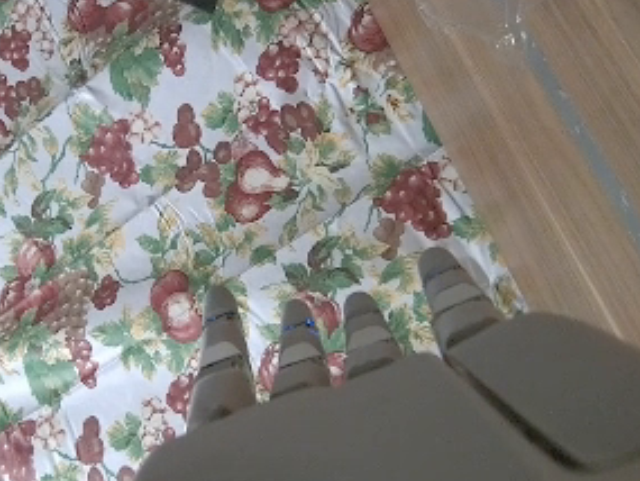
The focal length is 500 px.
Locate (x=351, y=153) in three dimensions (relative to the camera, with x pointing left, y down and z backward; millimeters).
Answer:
(-33, -100, -664)

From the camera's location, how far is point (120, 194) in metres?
0.68

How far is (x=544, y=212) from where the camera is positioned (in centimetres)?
47.1

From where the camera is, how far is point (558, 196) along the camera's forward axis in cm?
43.3

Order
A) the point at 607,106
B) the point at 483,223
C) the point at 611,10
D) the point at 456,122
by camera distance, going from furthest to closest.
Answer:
the point at 483,223 > the point at 456,122 > the point at 607,106 > the point at 611,10

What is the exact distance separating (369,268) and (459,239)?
10.7 centimetres

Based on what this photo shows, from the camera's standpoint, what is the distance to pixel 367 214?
24.91 inches

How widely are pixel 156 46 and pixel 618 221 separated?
0.56 m

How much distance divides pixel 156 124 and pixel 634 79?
54.4 cm

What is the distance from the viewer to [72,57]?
0.70m

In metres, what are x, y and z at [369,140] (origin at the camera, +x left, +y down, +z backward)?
(-0.055, -0.115, -0.666)

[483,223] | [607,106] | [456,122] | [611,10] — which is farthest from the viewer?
[483,223]

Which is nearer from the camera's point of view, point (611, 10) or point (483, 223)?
point (611, 10)

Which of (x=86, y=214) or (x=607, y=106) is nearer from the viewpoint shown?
(x=607, y=106)

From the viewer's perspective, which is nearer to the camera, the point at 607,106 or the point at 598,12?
the point at 598,12

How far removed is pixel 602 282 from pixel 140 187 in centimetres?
53.2

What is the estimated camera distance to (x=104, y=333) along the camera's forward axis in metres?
0.60

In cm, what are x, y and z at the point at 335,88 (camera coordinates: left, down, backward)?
(-1.3, -17.8, -66.7)

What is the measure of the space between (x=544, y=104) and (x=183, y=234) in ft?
1.40

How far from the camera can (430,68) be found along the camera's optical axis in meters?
0.57

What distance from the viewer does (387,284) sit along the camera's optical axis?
2.008 ft

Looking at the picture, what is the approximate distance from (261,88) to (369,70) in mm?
137

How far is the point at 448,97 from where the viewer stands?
0.56 meters
